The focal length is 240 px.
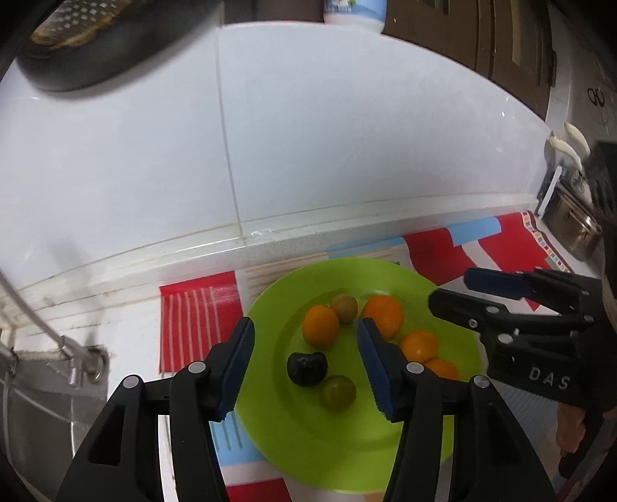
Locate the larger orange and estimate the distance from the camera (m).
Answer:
(381,316), 0.182 m

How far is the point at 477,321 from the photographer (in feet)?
0.305

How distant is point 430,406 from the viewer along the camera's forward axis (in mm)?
56

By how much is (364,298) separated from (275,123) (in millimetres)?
179

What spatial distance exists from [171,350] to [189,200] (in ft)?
0.444

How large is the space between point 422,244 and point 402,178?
9.1 cm

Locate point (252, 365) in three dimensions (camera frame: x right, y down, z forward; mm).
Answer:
(-42, 81, 169)

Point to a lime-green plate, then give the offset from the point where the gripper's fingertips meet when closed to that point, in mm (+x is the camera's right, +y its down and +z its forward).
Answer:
[389,448], offset (62, 101, -5)

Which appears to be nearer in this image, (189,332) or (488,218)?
(189,332)

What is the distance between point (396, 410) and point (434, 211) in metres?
0.286

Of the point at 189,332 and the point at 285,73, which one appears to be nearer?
the point at 285,73

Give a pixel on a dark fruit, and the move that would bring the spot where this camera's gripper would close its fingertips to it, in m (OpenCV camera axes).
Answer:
[307,369], offset (0.001, 0.042, 0.026)

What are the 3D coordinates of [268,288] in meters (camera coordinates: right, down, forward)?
(-0.034, 0.024, 0.216)

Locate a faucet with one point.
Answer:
[57, 339]

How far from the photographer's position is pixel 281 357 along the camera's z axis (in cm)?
18.2

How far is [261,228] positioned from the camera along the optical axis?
237mm

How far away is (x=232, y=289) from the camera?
225mm

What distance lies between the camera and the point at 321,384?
0.168 m

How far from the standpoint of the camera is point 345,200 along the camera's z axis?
0.245 m

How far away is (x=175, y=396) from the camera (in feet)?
0.194

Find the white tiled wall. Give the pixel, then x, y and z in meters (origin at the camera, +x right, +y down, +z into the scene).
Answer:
[347, 154], at (0.040, -0.102, 0.206)

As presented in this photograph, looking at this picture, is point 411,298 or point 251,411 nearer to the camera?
point 251,411
